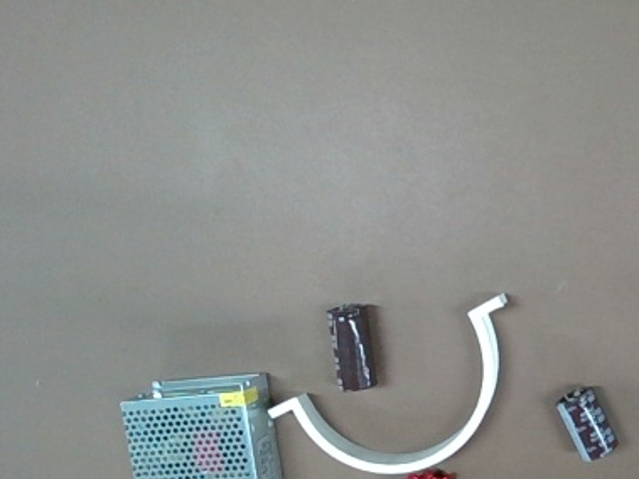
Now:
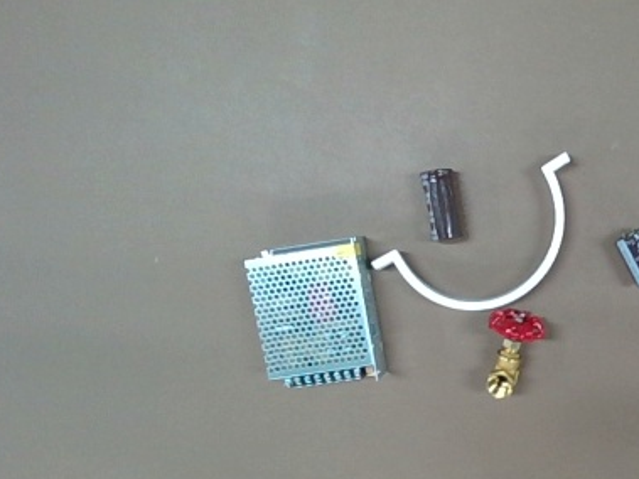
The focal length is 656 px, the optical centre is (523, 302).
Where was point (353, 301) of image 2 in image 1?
[241, 457]
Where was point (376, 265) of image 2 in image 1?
[274, 413]
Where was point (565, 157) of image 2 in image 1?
[501, 299]
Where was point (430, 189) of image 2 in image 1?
[337, 331]
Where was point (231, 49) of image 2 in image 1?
[123, 152]
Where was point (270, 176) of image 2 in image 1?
[163, 297]
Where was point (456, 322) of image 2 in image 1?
out of view
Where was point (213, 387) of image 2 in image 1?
out of view
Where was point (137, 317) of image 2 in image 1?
[13, 447]
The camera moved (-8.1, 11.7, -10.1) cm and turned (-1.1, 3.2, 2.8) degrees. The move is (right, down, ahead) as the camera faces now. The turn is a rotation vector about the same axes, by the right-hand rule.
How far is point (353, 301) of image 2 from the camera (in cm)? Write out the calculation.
In image 1: (241, 457)
Lens distortion: small
Without the rotation = (241, 457) rotated by (1.1, -3.2, -2.8) degrees = (206, 462)
Shift in y = 462 - 301 = 161 px
Pixels from centre = 462 - 302 = 160 px
Depth = (focal length × move down - pixels from centre × move ahead) / shift = (656 × 11.7 - 160 × (-10.1)) / 161 = (7675.2 - (-1616)) / 161 = 9291.2 / 161 = 57.7 cm
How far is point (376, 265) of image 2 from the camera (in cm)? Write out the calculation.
In image 1: (274, 413)
Lens distortion: small
Without the rotation = (274, 413) rotated by (1.1, -3.2, -2.8) degrees = (238, 416)
Shift in y = 416 - 265 = 151 px
Pixels from centre = 416 - 302 = 114 px
Depth = (focal length × move down - pixels from centre × move ahead) / shift = (656 × 11.7 - 114 × (-10.1)) / 151 = (7675.2 - (-1151.4)) / 151 = 8826.6 / 151 = 58.5 cm
